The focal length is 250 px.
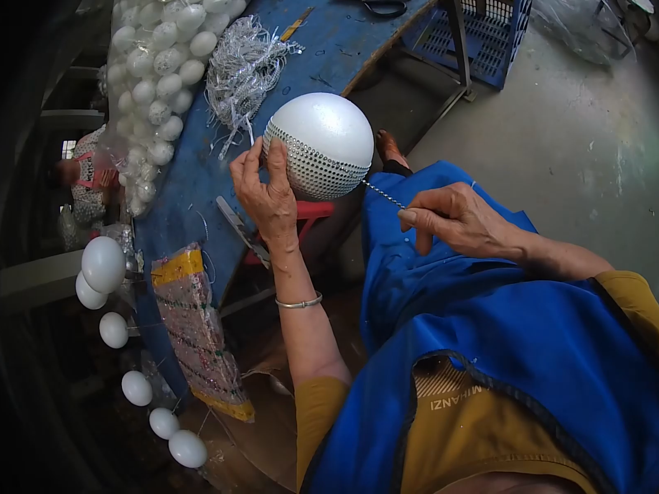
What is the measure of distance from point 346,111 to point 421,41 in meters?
1.047

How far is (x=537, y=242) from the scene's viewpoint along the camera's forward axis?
188 millimetres

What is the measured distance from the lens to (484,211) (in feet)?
0.642

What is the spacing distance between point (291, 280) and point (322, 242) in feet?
2.842

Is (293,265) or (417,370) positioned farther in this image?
(293,265)

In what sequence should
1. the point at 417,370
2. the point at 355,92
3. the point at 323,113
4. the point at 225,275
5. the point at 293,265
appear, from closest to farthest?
the point at 417,370
the point at 323,113
the point at 293,265
the point at 225,275
the point at 355,92

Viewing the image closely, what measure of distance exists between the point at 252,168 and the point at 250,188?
2.5 centimetres

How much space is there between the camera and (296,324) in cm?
31.2

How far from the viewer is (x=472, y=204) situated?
0.643 ft

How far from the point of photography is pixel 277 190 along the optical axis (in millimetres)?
267

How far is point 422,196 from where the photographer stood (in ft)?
0.742

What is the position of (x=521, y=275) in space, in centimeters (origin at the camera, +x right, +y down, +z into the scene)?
(22.9, 3.6, 23.9)

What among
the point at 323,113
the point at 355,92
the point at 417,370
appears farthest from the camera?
the point at 355,92

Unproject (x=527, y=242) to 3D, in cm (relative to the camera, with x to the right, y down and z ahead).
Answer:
(18.7, -0.5, 18.7)

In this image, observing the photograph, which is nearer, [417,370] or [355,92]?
[417,370]

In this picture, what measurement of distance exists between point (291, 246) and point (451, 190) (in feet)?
0.612

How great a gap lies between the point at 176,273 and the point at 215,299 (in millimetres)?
139

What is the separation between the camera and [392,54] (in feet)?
2.868

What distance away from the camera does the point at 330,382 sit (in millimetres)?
276

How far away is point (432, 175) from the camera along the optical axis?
19.46 inches

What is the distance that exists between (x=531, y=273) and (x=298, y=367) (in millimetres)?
323

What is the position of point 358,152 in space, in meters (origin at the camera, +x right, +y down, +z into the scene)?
(0.033, -0.111, 0.283)
